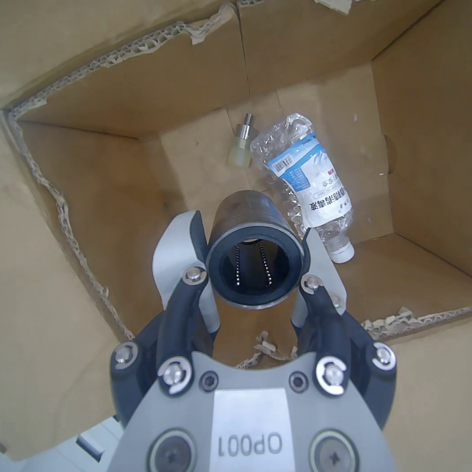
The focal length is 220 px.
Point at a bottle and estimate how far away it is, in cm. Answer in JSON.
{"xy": [306, 187], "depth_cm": 22.0}
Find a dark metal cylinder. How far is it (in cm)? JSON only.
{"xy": [254, 261], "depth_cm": 12.4}
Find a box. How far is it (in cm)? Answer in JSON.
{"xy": [121, 123], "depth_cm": 18.9}
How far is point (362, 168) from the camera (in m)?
0.270
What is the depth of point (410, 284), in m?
0.197
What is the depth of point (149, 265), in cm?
20.9
